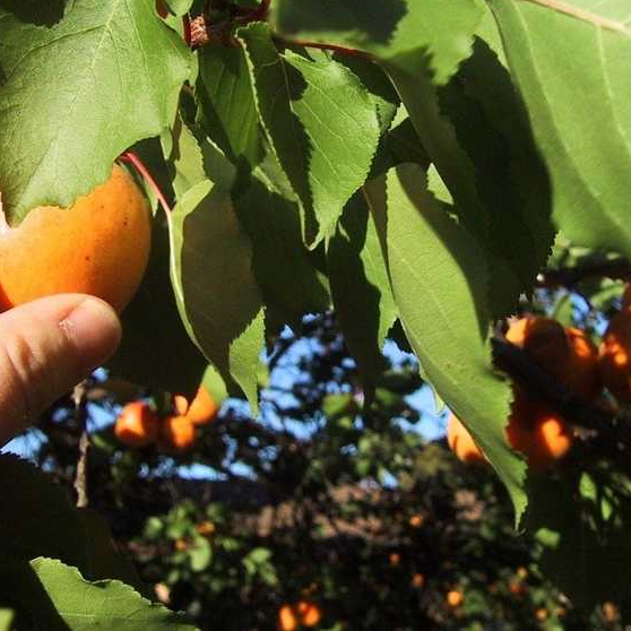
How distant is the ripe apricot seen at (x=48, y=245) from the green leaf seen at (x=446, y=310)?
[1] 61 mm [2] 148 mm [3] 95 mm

[3]

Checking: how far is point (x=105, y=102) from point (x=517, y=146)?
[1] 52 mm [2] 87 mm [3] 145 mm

[2]

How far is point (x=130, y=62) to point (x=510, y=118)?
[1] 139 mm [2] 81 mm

[2]

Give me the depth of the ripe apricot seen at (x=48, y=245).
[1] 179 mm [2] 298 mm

[2]

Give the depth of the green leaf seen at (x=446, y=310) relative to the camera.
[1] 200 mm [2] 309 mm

[2]

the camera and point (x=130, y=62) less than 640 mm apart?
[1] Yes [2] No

[1]

